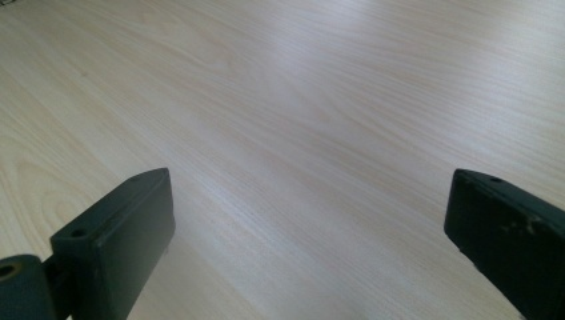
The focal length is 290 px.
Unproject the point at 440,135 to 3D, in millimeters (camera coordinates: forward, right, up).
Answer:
(213, 117, 18)

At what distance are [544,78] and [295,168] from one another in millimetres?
240

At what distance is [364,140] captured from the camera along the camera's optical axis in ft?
0.688

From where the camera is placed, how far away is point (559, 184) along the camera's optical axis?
0.616 feet

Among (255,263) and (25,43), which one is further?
(25,43)

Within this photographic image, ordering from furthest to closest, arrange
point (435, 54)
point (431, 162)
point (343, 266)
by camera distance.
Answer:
point (435, 54)
point (431, 162)
point (343, 266)

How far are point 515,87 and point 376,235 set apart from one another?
19.3 cm

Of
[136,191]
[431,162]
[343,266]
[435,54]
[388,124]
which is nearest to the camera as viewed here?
[136,191]

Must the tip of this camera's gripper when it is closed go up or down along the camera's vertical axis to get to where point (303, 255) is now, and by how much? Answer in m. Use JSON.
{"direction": "down", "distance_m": 0.046}

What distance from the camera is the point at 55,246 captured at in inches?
2.33

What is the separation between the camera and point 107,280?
0.203 ft

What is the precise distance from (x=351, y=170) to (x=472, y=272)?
0.287 feet

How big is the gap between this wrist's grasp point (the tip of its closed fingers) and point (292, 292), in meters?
0.072

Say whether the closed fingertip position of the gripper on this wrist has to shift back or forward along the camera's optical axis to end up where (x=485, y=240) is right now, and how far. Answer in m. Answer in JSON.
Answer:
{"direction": "back", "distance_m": 0.036}

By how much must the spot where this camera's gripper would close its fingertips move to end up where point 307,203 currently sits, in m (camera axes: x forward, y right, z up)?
(0.068, 0.007, -0.020)

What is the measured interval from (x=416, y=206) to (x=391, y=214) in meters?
0.018

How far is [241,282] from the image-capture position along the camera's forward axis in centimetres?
15.2

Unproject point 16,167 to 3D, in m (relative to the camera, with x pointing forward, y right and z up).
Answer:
(0.196, -0.180, -0.005)

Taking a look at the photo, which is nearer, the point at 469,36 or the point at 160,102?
the point at 160,102

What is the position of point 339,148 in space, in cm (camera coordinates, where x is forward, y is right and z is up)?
(20.5, 4.0, 0.8)

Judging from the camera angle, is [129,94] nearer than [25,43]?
Yes

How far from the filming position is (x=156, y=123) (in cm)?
22.0

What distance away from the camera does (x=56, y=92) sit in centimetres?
24.2

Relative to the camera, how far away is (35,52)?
27.7 cm

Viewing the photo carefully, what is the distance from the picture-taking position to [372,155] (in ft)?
0.663

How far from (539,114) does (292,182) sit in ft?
0.670

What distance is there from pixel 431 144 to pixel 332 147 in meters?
0.071
